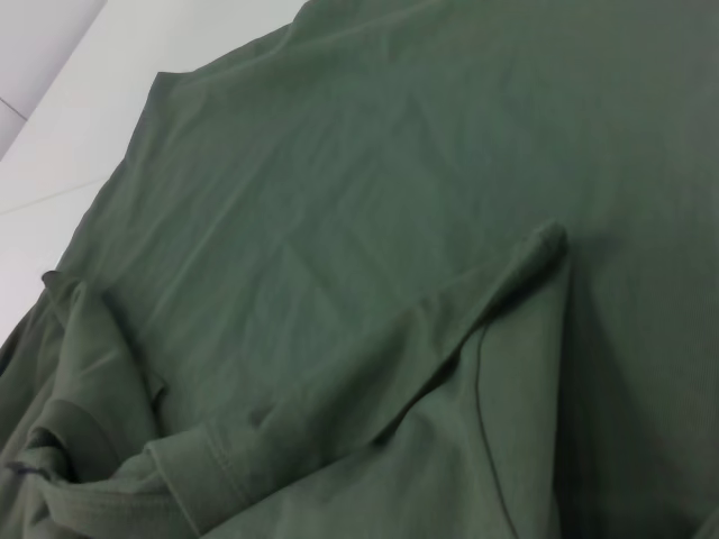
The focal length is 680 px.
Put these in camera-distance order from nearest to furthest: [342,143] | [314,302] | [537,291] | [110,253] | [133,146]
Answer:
1. [537,291]
2. [314,302]
3. [342,143]
4. [110,253]
5. [133,146]

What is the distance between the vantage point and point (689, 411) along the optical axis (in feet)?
0.737

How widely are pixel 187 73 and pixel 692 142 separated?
535mm

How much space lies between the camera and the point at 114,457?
37.5 centimetres

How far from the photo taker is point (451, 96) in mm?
399

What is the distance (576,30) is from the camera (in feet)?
1.198

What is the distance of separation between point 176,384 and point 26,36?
83.7 cm

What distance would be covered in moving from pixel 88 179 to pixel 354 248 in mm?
426

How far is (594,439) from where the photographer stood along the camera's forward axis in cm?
23.6

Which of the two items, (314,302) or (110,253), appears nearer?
(314,302)

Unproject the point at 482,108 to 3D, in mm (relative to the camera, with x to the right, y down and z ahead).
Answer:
(64, -91, 375)

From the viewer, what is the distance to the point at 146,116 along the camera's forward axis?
68.3 cm

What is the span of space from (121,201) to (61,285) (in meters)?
0.091

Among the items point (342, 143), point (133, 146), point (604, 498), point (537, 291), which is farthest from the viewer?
point (133, 146)

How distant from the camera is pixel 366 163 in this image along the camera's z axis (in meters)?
0.410

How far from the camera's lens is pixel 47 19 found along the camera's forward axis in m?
1.032

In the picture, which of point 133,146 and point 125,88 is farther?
point 125,88

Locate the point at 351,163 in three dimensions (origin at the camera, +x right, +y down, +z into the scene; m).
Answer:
(-0.009, -0.068, 0.420)

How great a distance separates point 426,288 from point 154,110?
47.0 centimetres

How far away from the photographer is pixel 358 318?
33.2cm

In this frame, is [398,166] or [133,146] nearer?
[398,166]

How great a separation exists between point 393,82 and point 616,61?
0.155 m

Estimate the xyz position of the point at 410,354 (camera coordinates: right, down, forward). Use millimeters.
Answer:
(19, 35, 294)
